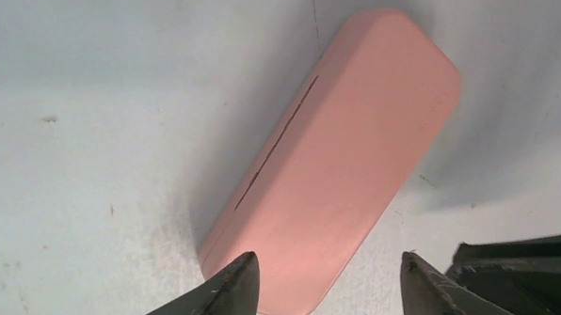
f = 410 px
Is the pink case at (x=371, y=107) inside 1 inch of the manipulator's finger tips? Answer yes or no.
no

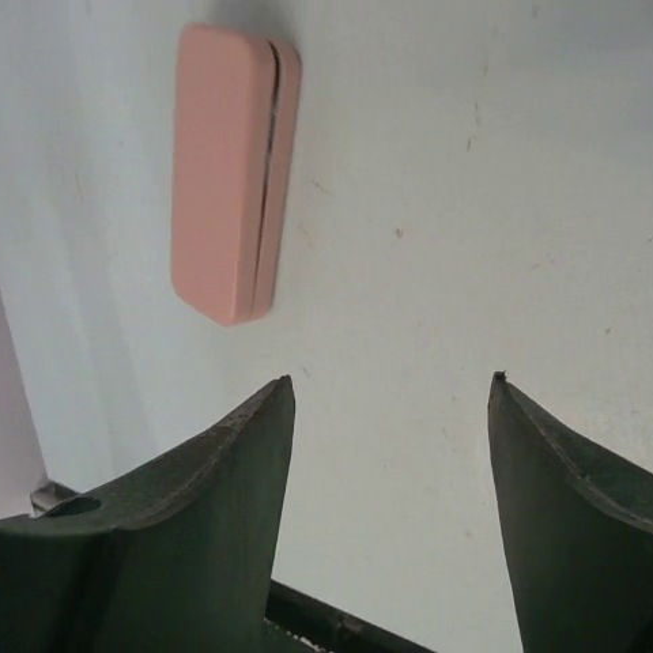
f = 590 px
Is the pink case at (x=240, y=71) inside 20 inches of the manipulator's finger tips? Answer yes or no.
yes

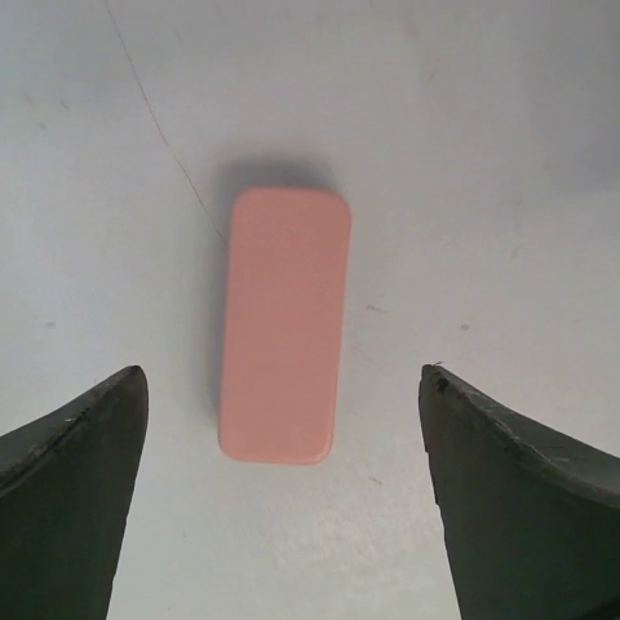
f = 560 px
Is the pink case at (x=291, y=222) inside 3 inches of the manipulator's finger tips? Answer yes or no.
no

